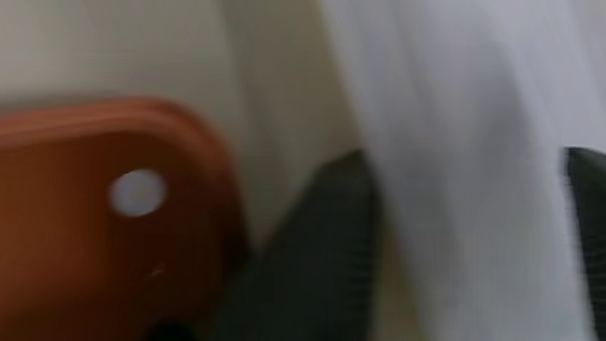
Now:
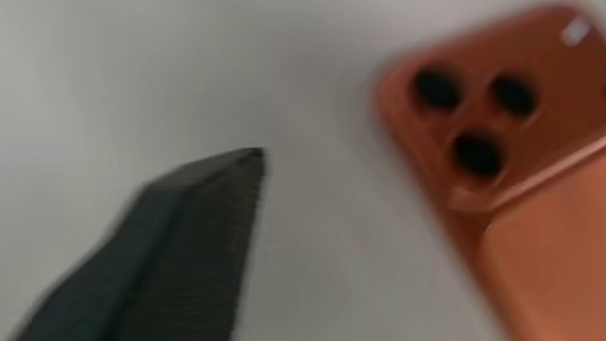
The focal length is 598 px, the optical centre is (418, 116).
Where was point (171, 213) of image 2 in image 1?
on the gripper
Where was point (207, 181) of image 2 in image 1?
on the gripper
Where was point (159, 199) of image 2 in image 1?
on the gripper
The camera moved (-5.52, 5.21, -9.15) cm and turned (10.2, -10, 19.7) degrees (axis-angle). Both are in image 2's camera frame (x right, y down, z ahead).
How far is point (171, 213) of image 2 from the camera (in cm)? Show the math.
Same point in image 1: it moves with the camera, so can't triangulate
Depth: about 6.9 cm
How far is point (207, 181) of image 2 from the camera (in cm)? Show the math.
Same point in image 1: it moves with the camera, so can't triangulate
Depth: about 7.8 cm
